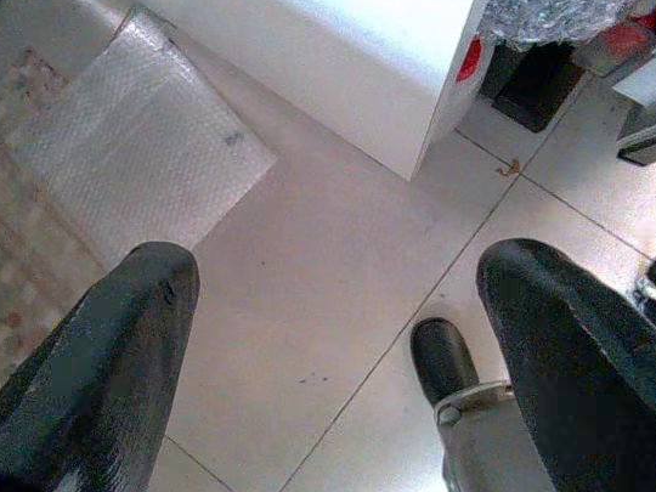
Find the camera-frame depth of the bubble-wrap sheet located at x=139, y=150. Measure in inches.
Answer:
Close to 27.7in.
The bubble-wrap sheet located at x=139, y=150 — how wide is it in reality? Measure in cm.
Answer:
28.1cm or so.
